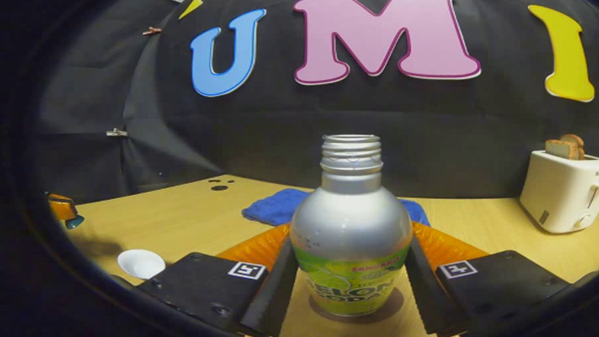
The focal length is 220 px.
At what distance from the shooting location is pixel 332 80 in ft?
1.274

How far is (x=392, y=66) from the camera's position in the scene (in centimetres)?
32.0

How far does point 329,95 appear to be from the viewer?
0.408 meters

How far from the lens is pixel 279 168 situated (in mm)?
574

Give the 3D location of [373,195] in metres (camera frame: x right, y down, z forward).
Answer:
(0.032, 0.014, 0.088)

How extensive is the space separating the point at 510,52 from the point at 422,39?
0.633 feet

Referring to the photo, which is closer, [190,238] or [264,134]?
[190,238]

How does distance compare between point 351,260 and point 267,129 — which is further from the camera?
point 267,129

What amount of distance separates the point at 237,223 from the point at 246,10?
59.9cm

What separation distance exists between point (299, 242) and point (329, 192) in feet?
0.108

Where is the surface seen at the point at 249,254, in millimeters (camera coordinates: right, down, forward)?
(-29, 52, 103)

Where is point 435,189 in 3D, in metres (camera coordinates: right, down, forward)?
(0.301, 0.062, 0.401)

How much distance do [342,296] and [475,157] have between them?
1.345 feet

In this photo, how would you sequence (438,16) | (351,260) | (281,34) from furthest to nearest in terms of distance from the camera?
(281,34) → (438,16) → (351,260)

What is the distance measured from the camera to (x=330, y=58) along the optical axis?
36.9cm

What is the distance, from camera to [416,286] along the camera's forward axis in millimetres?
77

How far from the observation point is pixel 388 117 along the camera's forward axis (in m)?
0.373

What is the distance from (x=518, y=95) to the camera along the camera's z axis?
20.8 cm

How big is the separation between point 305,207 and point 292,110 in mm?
402

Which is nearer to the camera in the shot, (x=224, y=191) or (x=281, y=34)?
(x=281, y=34)

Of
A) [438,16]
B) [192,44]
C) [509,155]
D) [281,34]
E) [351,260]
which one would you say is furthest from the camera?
[192,44]

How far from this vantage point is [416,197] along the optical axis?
0.441 m

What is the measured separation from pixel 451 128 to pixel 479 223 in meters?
0.222
